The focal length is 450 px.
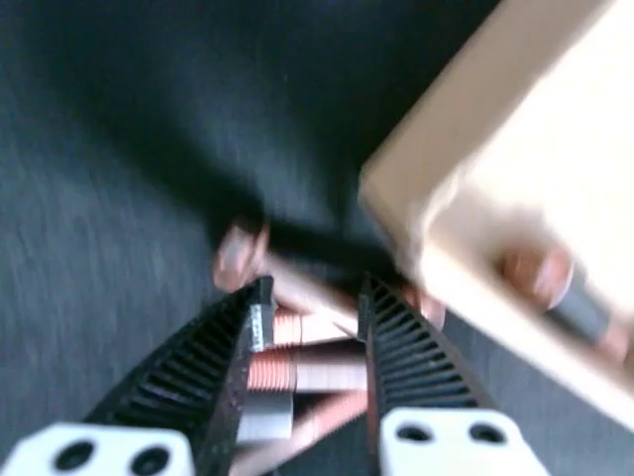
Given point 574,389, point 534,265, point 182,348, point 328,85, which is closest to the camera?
point 182,348

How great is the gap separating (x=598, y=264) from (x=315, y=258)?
0.100 meters

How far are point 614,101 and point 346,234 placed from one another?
0.290 feet

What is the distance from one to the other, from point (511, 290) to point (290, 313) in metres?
0.073

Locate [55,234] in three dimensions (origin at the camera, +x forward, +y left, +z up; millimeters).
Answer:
(131, 76, 1)

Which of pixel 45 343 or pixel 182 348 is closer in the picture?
pixel 182 348

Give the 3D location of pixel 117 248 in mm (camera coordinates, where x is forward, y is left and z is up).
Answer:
(135, 60, -3)

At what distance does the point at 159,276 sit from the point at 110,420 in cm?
6.7

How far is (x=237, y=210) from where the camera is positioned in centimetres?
13.4

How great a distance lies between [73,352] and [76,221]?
4.9 centimetres

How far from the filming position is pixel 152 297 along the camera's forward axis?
14.4 centimetres

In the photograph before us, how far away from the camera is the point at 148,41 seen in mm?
111

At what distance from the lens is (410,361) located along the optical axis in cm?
9.5

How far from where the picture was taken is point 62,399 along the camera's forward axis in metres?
0.159

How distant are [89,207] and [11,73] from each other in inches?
1.50

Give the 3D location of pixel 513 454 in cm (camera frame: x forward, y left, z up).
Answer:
(7.1, -3.1, -3.4)

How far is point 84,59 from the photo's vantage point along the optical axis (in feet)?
0.365

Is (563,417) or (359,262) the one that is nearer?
(359,262)

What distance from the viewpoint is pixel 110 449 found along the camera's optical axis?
70 millimetres

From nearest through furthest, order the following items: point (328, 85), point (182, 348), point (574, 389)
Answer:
point (182, 348) → point (328, 85) → point (574, 389)

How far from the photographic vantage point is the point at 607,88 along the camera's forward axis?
13.1 centimetres

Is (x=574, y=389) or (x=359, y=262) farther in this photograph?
(x=574, y=389)

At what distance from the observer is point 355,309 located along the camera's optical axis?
0.149m
